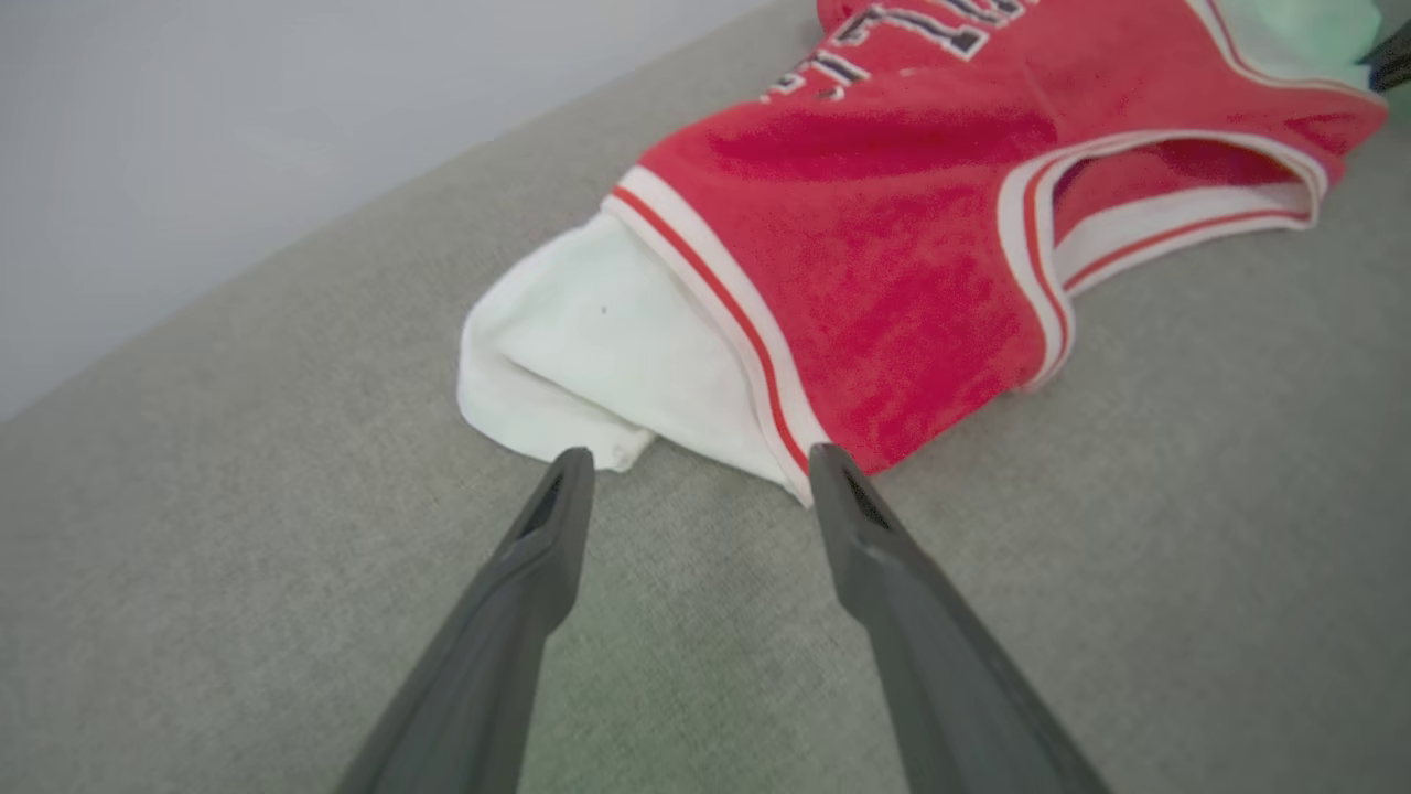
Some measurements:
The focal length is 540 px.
| the white fabric at x=600, y=367 z-depth | 0.173 m |
| the red garment at x=1001, y=145 camera range | 0.192 m |
| required jaw opening for the white fabric at x=600, y=367 | 0.087 m |
